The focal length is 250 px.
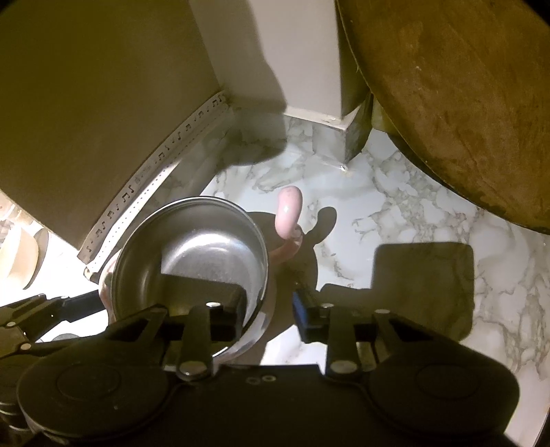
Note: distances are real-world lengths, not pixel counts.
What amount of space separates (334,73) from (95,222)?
259 mm

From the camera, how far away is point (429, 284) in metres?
0.196

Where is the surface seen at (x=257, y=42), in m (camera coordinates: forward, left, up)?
(0.196, 0.011, 0.180)

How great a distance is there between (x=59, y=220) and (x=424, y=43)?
0.320m

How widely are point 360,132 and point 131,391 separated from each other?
298 millimetres

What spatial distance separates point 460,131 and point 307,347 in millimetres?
226

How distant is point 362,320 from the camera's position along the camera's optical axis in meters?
0.084

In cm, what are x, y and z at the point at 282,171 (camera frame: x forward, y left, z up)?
(28.7, -1.5, 7.0)

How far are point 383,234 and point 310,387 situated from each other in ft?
0.676

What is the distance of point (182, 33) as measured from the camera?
0.622ft

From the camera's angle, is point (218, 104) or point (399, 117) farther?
point (218, 104)

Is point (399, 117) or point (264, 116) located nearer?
point (399, 117)

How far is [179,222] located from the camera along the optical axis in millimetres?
189

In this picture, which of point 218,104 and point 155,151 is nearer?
point 155,151

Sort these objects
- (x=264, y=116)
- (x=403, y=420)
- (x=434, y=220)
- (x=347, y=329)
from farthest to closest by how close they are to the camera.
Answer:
1. (x=264, y=116)
2. (x=434, y=220)
3. (x=347, y=329)
4. (x=403, y=420)

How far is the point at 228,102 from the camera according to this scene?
0.282m

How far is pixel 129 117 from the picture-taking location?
0.193 m

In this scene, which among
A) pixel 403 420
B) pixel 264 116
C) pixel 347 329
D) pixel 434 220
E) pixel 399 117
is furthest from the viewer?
pixel 264 116

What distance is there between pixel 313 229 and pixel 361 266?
59 millimetres

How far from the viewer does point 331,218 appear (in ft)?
0.811

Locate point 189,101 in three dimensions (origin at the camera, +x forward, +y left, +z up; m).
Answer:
(0.245, 0.087, 0.143)

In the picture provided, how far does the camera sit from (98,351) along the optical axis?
2.11 inches

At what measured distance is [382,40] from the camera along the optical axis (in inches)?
5.31
